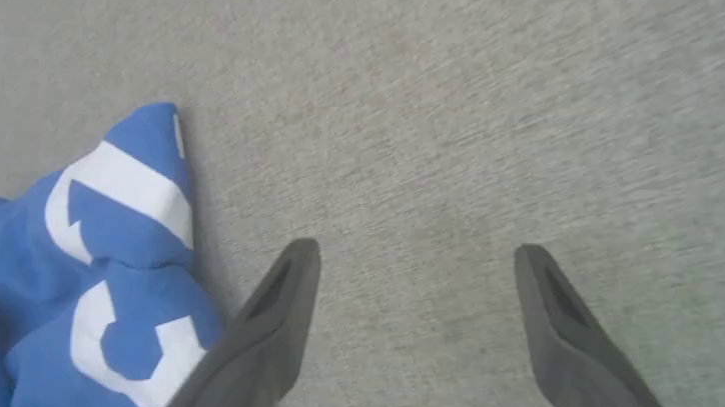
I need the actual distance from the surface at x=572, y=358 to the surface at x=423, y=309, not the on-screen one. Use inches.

2.7 in

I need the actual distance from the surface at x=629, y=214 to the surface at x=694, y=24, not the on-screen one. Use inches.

1.7 in

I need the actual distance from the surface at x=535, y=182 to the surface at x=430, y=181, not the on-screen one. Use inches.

1.2 in

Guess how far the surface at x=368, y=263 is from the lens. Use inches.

6.0 in

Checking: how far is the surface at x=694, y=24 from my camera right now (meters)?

0.097 m

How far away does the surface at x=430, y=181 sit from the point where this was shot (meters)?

0.137 m

